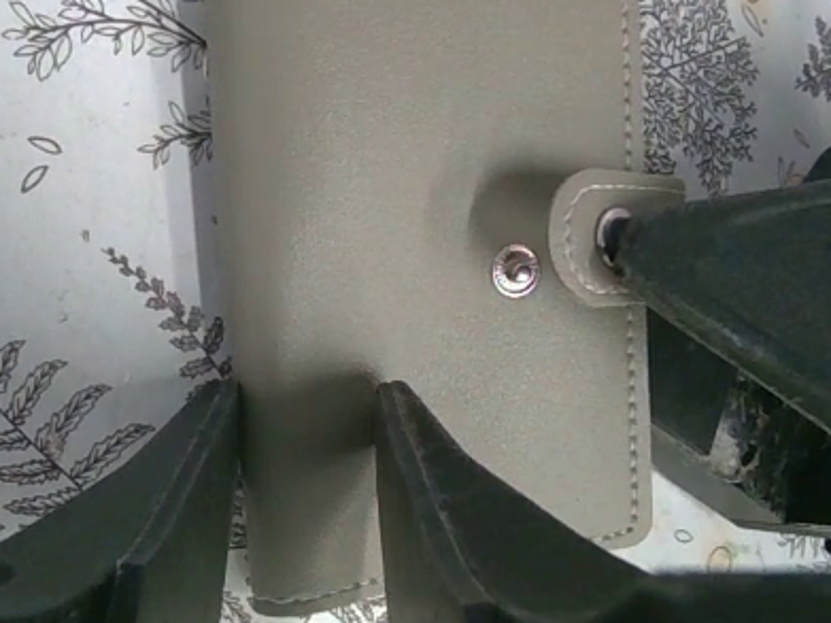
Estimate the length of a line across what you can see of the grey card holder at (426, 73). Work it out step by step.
Real size ~ 5.9 cm
Edge pixels: (227, 285), (594, 262)
Apparent size = sqrt((594 - 227)**2 + (285 - 262)**2) = 368 px
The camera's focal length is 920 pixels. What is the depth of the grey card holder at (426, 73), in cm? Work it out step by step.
Distance = focal length * real size / apparent size = 920 * 5.9 / 368 = 14.8 cm
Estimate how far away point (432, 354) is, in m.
0.153
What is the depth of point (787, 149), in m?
0.226
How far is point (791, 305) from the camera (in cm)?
13.6
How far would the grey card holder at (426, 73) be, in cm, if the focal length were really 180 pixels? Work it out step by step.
Distance = focal length * real size / apparent size = 180 * 5.9 / 368 = 2.9 cm
